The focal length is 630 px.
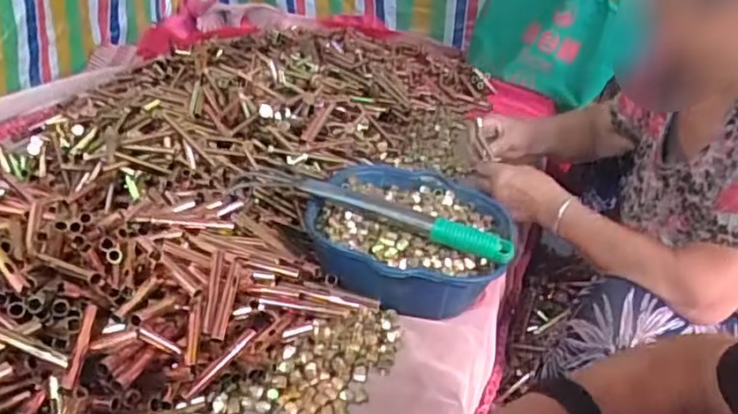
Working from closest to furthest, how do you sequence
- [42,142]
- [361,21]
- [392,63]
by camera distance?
[42,142], [392,63], [361,21]

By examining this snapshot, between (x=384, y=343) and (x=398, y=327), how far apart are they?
1.32 inches

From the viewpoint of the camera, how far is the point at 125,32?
1.389 meters

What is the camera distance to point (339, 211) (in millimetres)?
707

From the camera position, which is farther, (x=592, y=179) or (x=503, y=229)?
(x=592, y=179)

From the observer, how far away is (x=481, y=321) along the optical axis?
2.297ft

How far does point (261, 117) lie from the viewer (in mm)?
927

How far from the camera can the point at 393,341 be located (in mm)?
636

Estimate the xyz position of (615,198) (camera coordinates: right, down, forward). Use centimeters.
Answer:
(52.1, -1.8, 134.7)

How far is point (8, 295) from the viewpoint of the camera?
19.27 inches

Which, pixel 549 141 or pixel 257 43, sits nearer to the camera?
pixel 549 141

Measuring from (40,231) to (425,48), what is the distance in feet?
3.749

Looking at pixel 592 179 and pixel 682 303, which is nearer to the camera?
pixel 682 303

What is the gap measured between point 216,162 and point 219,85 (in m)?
0.185

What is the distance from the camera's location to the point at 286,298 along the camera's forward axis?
24.00 inches

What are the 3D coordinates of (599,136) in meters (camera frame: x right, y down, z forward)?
(0.384, -0.117, 1.061)

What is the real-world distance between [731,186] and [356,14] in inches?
42.97

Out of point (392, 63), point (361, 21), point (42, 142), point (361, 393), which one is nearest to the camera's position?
point (361, 393)

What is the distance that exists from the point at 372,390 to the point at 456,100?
2.828 feet

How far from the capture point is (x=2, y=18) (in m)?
1.117

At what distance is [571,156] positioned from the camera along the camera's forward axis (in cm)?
109.3

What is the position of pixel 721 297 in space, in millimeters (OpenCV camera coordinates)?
(409, 105, 738)

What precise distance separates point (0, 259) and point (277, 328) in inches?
9.52
